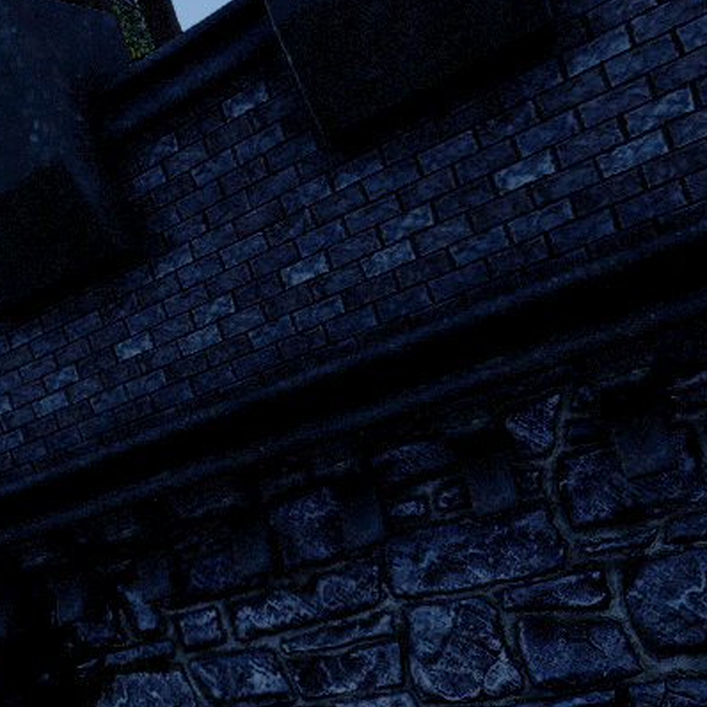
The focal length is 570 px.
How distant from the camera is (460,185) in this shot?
3.53 meters

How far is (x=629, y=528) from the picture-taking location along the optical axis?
3.68 meters

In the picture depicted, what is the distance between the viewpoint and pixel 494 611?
13.1 ft

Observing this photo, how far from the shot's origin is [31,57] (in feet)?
13.0

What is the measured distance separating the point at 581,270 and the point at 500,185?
706 mm

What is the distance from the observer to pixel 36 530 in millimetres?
4844

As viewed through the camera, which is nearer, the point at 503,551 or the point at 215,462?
the point at 503,551

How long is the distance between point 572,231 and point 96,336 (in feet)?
11.5

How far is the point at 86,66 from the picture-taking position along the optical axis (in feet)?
14.8

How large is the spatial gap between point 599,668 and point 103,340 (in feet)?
14.3

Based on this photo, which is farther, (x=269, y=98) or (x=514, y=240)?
(x=269, y=98)

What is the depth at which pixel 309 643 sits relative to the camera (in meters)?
4.49

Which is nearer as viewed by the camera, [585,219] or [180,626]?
[585,219]

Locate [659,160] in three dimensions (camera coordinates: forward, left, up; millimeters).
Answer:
(3163, -1686, 1043)

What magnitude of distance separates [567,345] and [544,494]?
114 centimetres

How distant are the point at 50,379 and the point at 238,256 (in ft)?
6.39

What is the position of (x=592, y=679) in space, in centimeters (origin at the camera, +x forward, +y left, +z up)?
(377, -169, -231)

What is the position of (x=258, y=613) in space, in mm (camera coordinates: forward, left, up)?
(4641, 795, -2203)

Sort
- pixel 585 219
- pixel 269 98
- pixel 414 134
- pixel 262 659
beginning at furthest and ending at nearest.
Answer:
pixel 262 659 > pixel 269 98 > pixel 414 134 > pixel 585 219

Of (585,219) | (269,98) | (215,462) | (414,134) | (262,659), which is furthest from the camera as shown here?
(262,659)

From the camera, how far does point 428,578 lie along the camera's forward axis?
4.15 meters

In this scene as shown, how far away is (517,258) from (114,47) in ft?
12.7

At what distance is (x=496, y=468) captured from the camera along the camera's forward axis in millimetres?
3835
